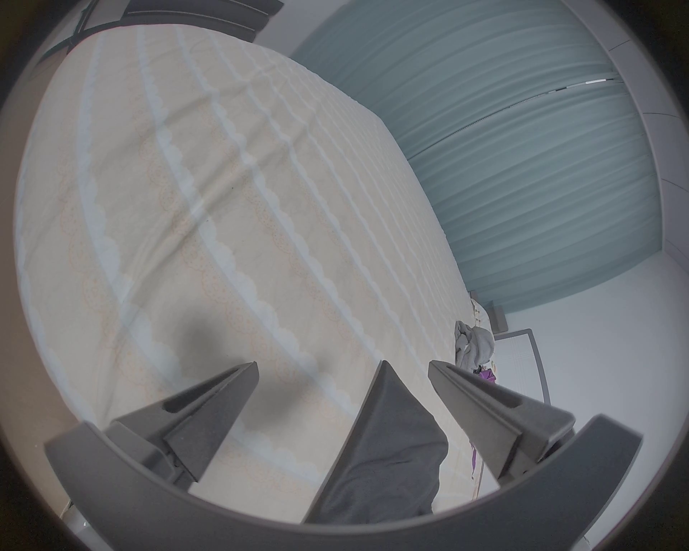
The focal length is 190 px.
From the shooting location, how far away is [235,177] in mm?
149

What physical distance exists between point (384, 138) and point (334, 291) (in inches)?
35.39

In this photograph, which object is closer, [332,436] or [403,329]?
[332,436]

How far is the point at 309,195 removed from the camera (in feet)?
0.73

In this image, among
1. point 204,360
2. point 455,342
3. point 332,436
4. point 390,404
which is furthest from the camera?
point 455,342

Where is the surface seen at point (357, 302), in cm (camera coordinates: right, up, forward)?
(1.7, -3.2, 23.1)

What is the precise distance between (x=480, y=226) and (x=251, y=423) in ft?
5.72

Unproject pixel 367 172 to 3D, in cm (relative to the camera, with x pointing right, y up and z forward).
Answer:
(5.4, 24.1, 39.8)

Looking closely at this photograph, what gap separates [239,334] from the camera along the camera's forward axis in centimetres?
12.0

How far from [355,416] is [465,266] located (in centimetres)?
174.1

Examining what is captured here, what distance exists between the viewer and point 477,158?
1.05 metres

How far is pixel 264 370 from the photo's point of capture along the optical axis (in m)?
0.12

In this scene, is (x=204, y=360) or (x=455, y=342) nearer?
(x=204, y=360)

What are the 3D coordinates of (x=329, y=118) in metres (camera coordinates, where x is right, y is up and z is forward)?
(-0.034, 0.371, 0.355)

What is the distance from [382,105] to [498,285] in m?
1.86

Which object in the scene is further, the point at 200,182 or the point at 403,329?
the point at 403,329

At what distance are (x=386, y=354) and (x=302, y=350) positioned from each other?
0.450ft

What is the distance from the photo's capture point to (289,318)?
15.5 cm

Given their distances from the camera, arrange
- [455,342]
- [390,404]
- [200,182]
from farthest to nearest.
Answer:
1. [455,342]
2. [390,404]
3. [200,182]

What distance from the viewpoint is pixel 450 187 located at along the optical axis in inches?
49.56

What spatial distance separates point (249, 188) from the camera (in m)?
0.16

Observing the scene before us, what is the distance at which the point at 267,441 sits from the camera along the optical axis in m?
0.10

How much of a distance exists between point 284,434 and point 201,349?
9.0 cm
